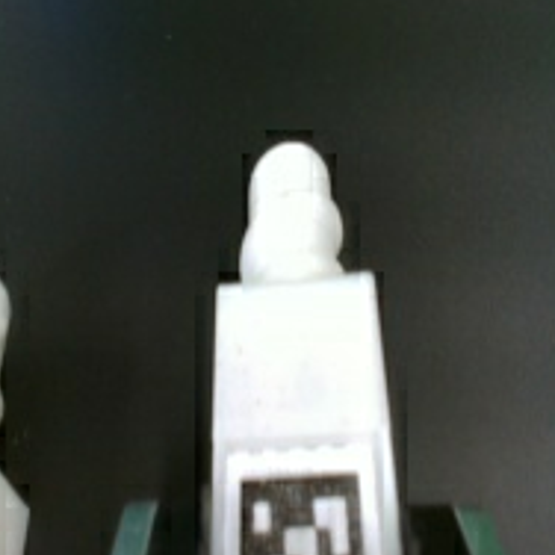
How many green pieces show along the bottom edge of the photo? Two green pieces show along the bottom edge.
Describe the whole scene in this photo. A white block-like piece with a bumpy, rounded tip extends up from the bottom of the view against a dark surface, with a black-and-white square pattern on its lower part. Green pieces show on either side of it at the bottom, and parts of other white shapes peek in at the left edge.
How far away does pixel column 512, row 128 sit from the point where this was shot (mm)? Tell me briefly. Pixel column 512, row 128 is at a depth of 142 millimetres.
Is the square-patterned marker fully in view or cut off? Cut off by the bottom edge
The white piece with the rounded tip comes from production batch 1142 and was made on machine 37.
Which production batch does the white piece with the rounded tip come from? Batch 1142
